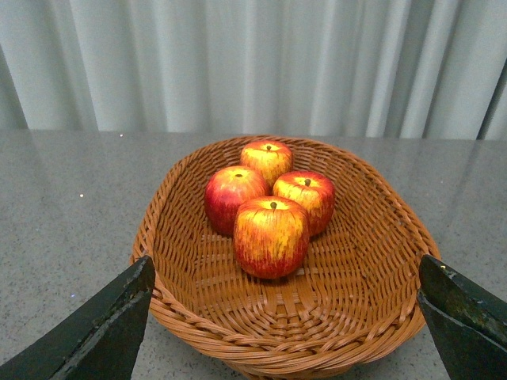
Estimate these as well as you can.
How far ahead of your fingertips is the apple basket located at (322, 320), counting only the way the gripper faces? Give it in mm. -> 86 mm
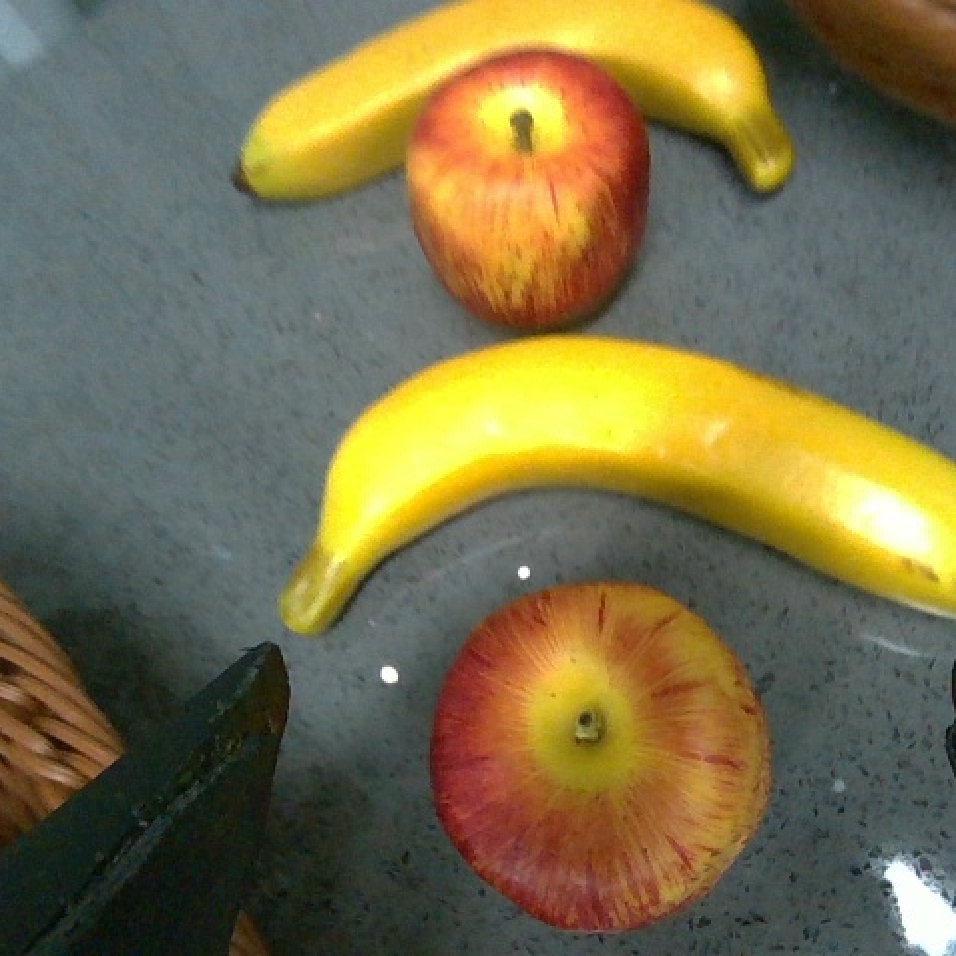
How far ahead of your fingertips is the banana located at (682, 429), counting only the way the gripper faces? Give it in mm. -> 98 mm
